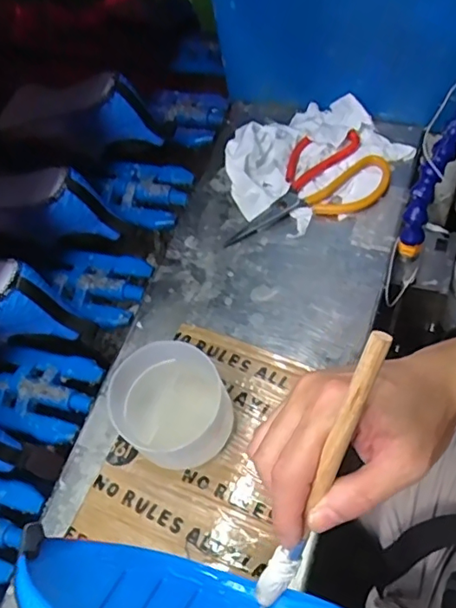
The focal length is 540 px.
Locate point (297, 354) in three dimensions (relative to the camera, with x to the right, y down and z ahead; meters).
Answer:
(0.068, 0.050, 0.522)

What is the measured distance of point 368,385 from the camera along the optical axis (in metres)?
0.234

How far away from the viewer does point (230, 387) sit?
0.496 m

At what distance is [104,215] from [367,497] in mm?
483

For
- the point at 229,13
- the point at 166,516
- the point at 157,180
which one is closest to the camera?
the point at 166,516

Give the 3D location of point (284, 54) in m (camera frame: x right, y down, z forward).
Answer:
(0.067, -0.282, 0.663)

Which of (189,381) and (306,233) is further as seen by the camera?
(306,233)

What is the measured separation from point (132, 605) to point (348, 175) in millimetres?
493

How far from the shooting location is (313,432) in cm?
25.9

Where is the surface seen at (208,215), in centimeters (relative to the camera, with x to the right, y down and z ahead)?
(-2.1, -9.8, 64.1)

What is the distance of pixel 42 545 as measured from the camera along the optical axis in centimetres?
29.7

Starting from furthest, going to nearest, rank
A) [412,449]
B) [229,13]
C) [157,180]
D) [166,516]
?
[157,180]
[229,13]
[166,516]
[412,449]

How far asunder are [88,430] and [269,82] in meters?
0.463

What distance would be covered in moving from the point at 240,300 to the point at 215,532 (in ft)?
0.778

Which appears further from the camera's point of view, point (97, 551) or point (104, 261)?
point (104, 261)

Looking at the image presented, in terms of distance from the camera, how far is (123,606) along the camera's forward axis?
0.917ft

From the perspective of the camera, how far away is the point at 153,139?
71.7 cm

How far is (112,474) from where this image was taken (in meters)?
0.474

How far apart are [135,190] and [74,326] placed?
0.714ft

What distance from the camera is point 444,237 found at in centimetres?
64.2

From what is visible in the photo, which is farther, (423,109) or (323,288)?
(423,109)

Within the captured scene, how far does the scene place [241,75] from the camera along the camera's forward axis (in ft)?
2.317

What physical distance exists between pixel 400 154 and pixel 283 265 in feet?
0.662
